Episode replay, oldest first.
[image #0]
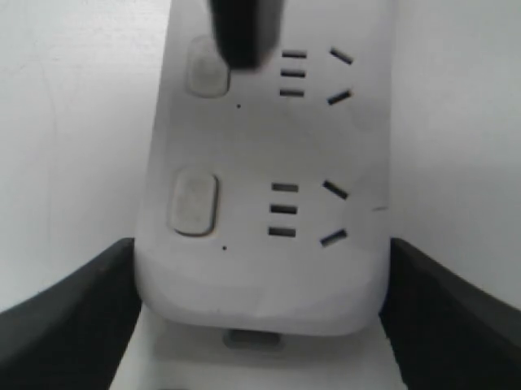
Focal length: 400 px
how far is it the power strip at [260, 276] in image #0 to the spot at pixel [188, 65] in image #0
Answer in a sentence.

The real-world distance between the power strip at [260, 276] in image #0 and the spot at pixel [188, 65] in image #0 is approximately 65 mm.

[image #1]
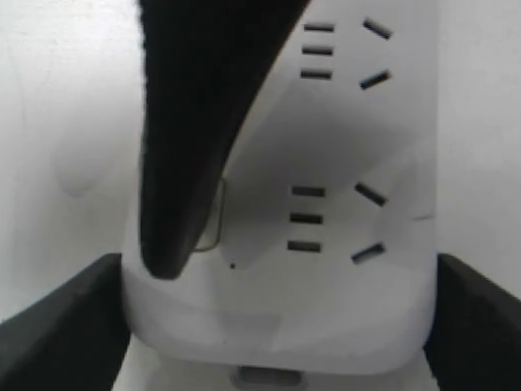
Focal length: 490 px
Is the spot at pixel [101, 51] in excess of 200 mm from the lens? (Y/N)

N

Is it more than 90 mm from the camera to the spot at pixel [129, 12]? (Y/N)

Y

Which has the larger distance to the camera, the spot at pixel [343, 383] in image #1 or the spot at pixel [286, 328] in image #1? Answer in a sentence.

Between the spot at pixel [343, 383] in image #1 and the spot at pixel [286, 328] in image #1, the greater distance from the camera belongs to the spot at pixel [343, 383] in image #1.

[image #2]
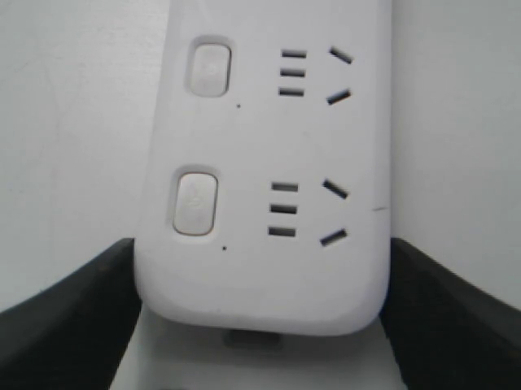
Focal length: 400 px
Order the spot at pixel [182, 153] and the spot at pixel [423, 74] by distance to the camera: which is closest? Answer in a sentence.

Of the spot at pixel [182, 153] and the spot at pixel [423, 74], nearest the camera position is the spot at pixel [182, 153].

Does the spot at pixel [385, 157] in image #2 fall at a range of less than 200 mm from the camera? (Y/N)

Y

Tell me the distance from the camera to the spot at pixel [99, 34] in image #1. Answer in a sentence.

The camera depth at the spot at pixel [99, 34] in image #1 is 156 mm.

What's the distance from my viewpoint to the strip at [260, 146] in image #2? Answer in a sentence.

The z-distance from the camera to the strip at [260, 146] in image #2 is 111 mm.

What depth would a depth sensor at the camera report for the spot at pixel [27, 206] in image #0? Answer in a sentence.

The spot at pixel [27, 206] in image #0 has a depth from the camera of 144 mm.

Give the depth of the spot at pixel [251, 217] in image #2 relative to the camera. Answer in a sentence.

The spot at pixel [251, 217] in image #2 appears at a camera distance of 106 mm.

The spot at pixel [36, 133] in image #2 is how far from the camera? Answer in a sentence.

The spot at pixel [36, 133] in image #2 appears at a camera distance of 150 mm.

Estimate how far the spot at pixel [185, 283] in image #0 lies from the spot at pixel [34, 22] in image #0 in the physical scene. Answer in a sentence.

As the crow flies, the spot at pixel [34, 22] in image #0 to the spot at pixel [185, 283] in image #0 is 128 mm.

